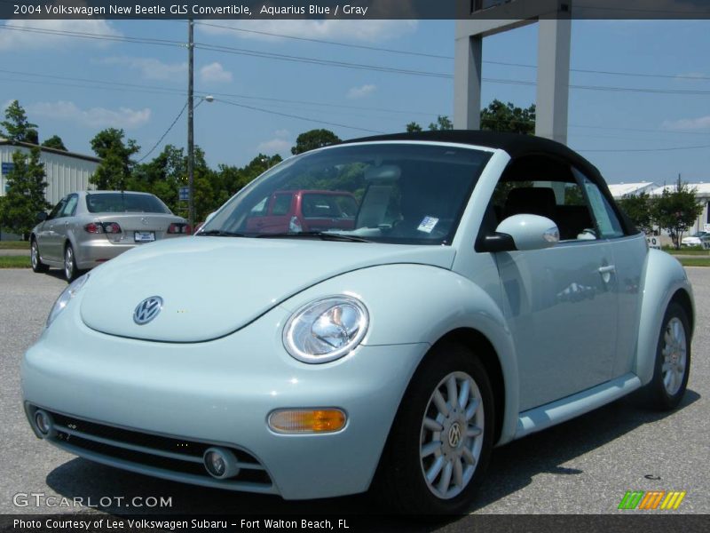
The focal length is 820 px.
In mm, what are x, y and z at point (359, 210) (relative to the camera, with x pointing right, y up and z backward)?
(23, 270, -3918)

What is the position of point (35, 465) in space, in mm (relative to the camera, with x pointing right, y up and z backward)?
(-1474, -918, -3768)

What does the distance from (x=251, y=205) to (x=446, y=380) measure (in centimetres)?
174

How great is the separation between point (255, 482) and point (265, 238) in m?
1.34

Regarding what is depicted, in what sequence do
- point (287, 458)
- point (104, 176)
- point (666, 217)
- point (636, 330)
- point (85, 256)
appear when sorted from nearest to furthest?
point (287, 458) < point (636, 330) < point (85, 256) < point (104, 176) < point (666, 217)

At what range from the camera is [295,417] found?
263 centimetres

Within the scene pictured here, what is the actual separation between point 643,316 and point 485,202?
5.04 ft

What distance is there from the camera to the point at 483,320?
3217 millimetres

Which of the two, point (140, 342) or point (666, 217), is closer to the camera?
point (140, 342)

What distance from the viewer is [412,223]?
360 centimetres

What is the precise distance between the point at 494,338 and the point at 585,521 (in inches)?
30.7

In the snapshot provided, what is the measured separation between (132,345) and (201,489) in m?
0.83

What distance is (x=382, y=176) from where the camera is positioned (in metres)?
3.96

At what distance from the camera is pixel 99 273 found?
3.56m

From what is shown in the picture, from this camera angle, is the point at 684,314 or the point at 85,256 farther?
the point at 85,256

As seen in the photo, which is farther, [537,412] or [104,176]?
[104,176]

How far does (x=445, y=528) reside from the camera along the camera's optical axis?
3.05 m

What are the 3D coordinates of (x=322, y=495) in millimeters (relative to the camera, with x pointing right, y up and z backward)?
(-107, -758, -2713)

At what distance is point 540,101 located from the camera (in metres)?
16.8

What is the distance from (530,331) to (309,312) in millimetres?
1186

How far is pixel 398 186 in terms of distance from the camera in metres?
3.86

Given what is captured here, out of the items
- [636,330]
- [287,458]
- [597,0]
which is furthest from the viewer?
[597,0]

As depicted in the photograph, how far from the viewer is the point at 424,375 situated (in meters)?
2.91
